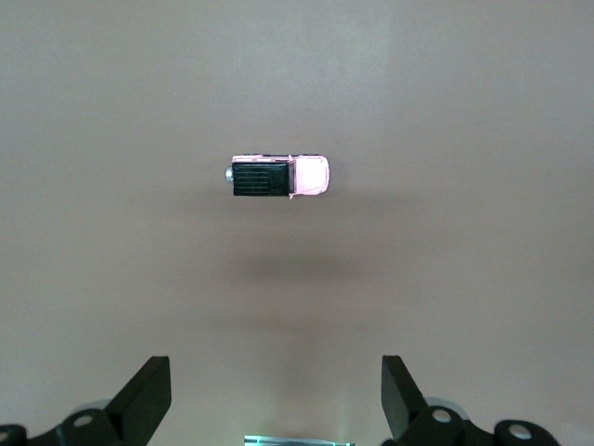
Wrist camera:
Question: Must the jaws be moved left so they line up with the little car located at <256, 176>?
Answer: Yes

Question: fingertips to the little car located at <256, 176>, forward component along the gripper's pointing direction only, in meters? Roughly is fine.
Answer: Approximately 0.29 meters

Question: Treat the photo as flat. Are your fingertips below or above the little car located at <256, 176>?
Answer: Below

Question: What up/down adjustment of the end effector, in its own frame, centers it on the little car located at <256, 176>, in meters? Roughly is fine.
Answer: 0.10 meters up

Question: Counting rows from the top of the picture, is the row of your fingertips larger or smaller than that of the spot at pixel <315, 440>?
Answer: Smaller

